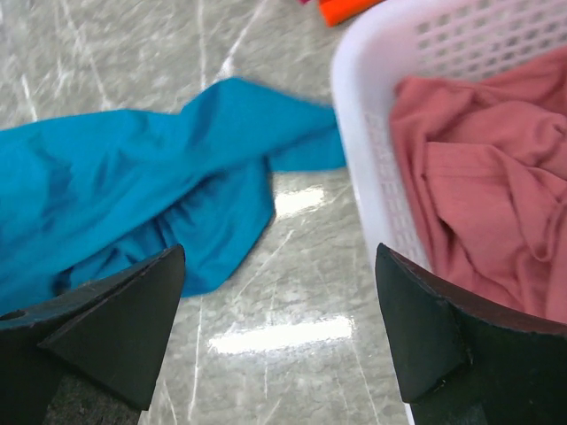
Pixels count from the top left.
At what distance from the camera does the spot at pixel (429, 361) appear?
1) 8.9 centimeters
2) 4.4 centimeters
1) 8.9 centimeters
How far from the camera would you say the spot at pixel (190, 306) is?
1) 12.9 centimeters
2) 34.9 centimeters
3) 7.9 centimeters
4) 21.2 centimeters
2) 34.9 centimeters
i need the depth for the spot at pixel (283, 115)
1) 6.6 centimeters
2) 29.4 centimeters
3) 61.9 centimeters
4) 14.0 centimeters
2) 29.4 centimeters
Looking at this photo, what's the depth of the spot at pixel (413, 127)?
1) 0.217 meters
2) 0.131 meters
1) 0.217 meters
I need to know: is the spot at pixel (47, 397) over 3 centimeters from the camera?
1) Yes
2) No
1) Yes
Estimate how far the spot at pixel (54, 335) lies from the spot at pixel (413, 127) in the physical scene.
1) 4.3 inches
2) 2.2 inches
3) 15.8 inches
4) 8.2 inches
4) 8.2 inches
